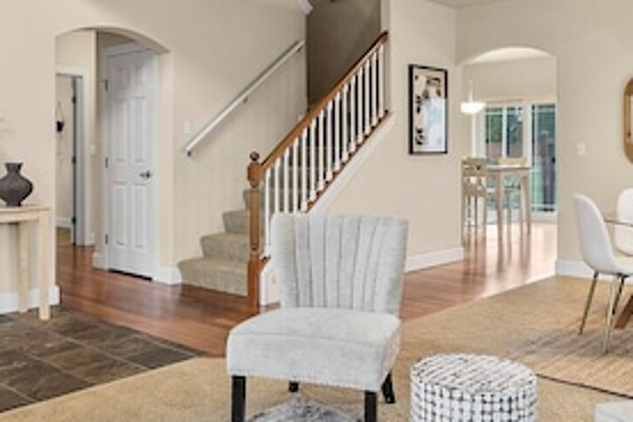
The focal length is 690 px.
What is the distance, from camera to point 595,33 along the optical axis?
243 inches

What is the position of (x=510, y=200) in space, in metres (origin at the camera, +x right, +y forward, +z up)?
(3.26, 11.63, 0.21)

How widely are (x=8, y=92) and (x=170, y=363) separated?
2.41m

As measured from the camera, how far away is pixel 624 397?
10.8 ft

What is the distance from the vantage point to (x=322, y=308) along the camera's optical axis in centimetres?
313

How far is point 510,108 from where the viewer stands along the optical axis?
1193 cm

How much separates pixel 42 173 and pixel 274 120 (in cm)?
252

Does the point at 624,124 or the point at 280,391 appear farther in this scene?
the point at 624,124

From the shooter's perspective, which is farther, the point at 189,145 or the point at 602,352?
the point at 189,145

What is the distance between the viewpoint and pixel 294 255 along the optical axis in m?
3.17

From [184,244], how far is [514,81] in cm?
747

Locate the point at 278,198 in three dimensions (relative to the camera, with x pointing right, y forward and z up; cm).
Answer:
(-31, 558, 12)

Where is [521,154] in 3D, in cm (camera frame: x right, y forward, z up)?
(355, 1191, 101)

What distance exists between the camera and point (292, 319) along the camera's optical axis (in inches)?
114

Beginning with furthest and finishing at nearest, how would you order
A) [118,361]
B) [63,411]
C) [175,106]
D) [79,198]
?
[79,198] → [175,106] → [118,361] → [63,411]

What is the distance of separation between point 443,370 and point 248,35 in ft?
15.8

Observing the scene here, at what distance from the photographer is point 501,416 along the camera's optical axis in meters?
2.16

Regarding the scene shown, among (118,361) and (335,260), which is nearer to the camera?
(335,260)

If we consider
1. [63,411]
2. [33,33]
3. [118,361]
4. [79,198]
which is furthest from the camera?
[79,198]

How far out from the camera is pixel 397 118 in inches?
261

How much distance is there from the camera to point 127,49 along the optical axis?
21.0 feet

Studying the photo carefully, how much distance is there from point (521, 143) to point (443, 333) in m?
8.16

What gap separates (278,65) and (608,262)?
12.6 ft
